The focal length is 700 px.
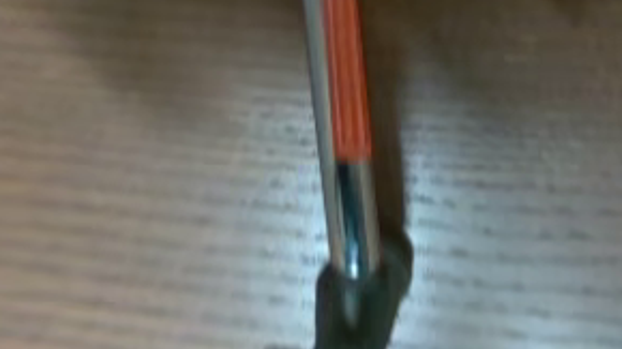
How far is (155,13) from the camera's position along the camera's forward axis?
0.487 ft

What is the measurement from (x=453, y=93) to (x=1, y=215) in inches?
4.26

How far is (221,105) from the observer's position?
0.15m

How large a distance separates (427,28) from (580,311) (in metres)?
0.07

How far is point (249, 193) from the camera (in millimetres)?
160

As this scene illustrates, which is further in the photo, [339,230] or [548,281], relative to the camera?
[548,281]

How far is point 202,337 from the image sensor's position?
174 millimetres

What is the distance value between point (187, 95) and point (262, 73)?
17 mm

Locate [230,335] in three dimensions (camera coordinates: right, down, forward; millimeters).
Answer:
(-19, 39, 173)

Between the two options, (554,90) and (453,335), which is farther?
(453,335)

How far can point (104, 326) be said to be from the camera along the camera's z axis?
17.7 cm

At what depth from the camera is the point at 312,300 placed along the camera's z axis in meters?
0.17

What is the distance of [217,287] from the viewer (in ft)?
0.56

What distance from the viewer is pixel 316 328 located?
16.9 centimetres

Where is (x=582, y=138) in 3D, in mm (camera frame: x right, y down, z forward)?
(59, -8, 146)

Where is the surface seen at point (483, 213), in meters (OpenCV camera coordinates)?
(0.039, 0.009, 0.154)

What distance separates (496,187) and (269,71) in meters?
0.06

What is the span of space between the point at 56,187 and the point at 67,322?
0.116ft

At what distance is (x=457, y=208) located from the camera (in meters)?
0.15

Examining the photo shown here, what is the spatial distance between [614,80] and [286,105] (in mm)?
70
